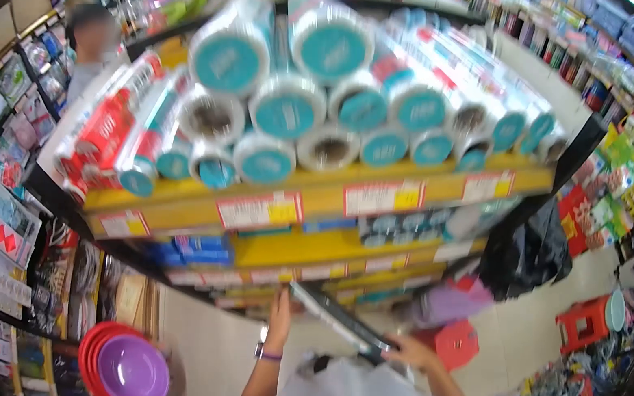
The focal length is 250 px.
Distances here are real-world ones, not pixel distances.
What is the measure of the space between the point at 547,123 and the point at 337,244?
41.8cm

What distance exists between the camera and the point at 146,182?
239 mm

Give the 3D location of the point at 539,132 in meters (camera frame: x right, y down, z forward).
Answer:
(0.273, -0.084, 0.208)

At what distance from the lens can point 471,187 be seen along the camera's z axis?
267mm

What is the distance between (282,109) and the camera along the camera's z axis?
18.6cm

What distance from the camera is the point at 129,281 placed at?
128.6 cm

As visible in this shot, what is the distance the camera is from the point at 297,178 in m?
0.250

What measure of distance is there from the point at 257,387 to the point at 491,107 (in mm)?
599

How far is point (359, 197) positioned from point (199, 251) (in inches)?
13.01

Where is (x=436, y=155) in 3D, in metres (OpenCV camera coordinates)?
(0.131, -0.047, 0.249)

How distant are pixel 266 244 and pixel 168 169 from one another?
276 mm

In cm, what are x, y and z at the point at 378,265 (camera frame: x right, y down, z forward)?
(12.1, 13.4, 47.4)

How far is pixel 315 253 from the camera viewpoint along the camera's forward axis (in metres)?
0.471

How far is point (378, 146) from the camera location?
0.241 m

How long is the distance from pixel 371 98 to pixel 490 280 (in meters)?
0.546

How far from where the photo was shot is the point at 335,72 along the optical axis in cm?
17.4

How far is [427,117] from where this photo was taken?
0.665 feet
